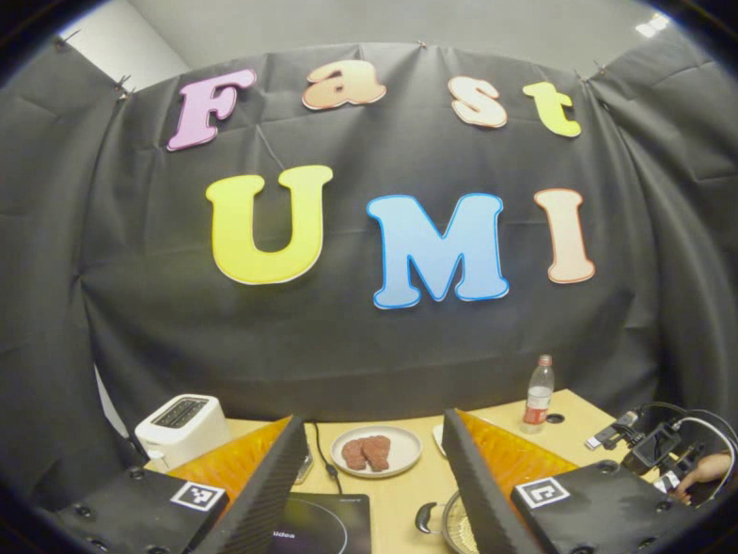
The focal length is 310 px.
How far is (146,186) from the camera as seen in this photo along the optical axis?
0.708 meters

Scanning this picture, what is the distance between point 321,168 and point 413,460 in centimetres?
82.5

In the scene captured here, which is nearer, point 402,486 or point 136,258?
point 402,486

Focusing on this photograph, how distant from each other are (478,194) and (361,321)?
49.5 cm

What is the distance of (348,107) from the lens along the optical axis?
2.408ft

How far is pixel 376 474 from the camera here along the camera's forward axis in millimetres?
506

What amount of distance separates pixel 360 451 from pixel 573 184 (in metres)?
1.062

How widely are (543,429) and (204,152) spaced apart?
1.284 meters

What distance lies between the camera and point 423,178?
2.445 ft

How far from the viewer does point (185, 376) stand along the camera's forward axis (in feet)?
2.421

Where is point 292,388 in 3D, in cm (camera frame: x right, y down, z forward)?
(-21.0, 34.9, 75.7)

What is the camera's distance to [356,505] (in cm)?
38.7

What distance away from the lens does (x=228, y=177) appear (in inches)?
28.61

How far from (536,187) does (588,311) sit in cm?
47.3

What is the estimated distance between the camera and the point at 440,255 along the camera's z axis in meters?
0.748

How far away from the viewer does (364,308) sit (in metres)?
0.749

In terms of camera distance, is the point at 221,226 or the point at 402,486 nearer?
the point at 402,486

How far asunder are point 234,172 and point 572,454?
118.4 centimetres

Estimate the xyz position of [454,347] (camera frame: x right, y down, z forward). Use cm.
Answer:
(23.0, 21.4, 76.3)

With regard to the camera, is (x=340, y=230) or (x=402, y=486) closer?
(x=402, y=486)

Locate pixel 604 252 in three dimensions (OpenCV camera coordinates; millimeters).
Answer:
(777, -99, 763)
